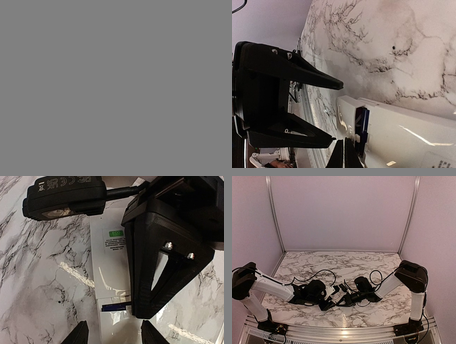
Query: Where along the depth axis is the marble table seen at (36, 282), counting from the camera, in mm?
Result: 131 millimeters
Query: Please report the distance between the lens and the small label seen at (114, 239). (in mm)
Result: 131 millimeters
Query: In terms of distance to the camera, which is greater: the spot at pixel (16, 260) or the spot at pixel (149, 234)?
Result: the spot at pixel (16, 260)
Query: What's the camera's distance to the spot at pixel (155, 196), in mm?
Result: 67 millimeters
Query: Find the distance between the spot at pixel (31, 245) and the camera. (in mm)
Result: 147 millimeters
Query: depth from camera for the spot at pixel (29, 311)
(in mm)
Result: 119 millimeters
